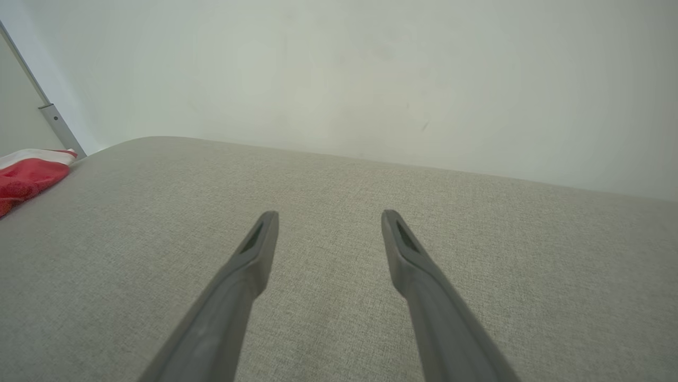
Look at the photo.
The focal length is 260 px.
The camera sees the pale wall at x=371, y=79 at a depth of 17 inches.
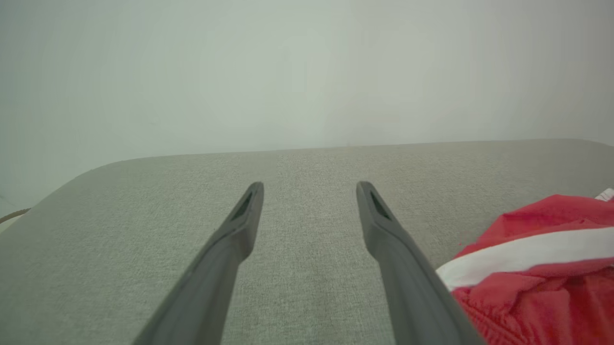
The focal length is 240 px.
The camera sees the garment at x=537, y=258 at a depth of 5 inches.
